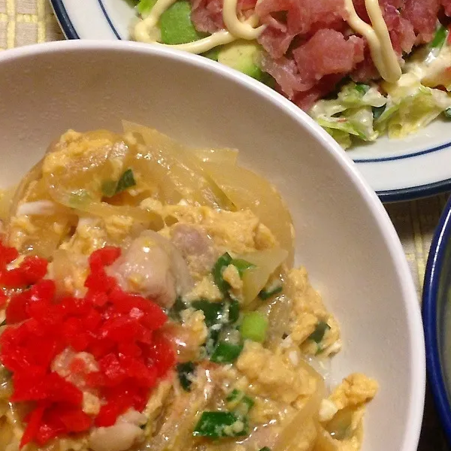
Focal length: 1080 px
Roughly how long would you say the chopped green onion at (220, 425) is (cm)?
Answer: 1.7 centimetres.
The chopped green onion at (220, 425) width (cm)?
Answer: 0.8 centimetres.
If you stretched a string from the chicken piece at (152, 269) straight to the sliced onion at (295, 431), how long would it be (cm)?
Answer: 6.9 centimetres.
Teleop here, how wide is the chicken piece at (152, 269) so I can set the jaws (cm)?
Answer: 2.4 centimetres.
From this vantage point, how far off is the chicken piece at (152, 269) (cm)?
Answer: 33.2 centimetres.
